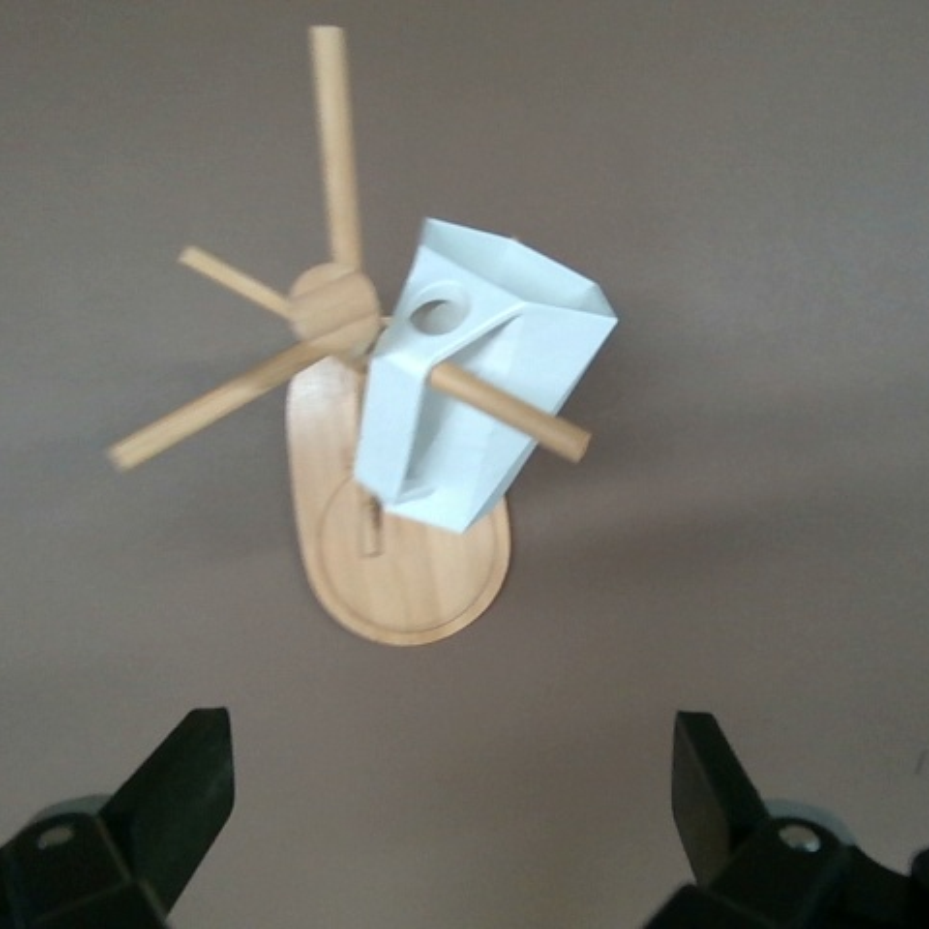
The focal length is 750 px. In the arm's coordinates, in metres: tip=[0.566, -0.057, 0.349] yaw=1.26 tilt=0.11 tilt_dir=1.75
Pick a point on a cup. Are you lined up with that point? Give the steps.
Cup: pixel (542, 329)
Where the gripper would land: (436, 548)
Offset right in the image: about 0.035 m
Offset up in the image: about 0.106 m
Image right, in the arm's axes = (cos(yaw), sin(yaw)) = (cos(1.26), sin(1.26)) = (0.306, 0.952)
Image up, in the arm's axes = (-sin(yaw), cos(yaw)) = (-0.952, 0.306)
Move = offset right * image right + offset up * image up = 0.035 * (0.306, 0.952) + 0.106 * (-0.952, 0.306) = (-0.090, 0.066) m
New position = tip + move = (0.566, -0.057) + (-0.090, 0.066) = (0.476, 0.009) m
Length of the move = sqrt((-0.090)^2 + 0.066^2) = 0.112 m
Lined up (within 0.02 m)? 0.112 >= 0.02, so no
